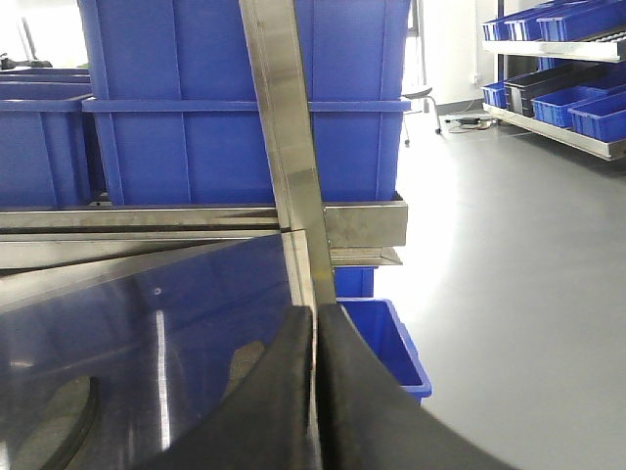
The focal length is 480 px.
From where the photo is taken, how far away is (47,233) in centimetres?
70.3

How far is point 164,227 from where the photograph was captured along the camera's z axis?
72.3 centimetres

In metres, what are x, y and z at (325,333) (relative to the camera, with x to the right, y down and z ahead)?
(0.003, 0.024, 0.104)

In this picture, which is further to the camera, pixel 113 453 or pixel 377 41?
pixel 377 41

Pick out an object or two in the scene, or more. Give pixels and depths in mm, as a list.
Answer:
- blue bin [377,338]: 1453 mm

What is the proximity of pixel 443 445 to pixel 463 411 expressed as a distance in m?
1.70

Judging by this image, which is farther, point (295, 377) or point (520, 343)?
point (520, 343)

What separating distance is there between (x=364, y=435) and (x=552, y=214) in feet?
11.41

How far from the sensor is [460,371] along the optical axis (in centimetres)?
184.5

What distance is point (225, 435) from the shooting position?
0.221 feet

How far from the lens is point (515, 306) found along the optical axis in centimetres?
226.5

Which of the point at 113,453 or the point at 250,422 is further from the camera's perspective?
the point at 113,453

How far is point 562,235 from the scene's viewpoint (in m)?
2.89

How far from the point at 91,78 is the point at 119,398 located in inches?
18.59

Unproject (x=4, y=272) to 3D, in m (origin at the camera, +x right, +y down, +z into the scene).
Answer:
(-0.431, 0.073, 0.679)

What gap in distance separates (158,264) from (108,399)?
10.91 inches

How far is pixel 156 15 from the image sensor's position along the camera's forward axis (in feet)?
2.15

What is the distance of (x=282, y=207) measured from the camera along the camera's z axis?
666mm
